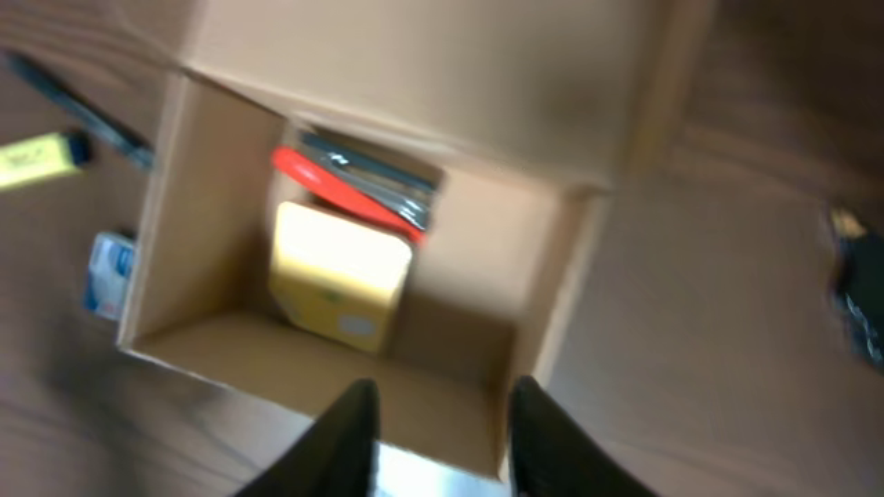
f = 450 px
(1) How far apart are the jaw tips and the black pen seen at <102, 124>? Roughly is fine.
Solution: 0.33 m.
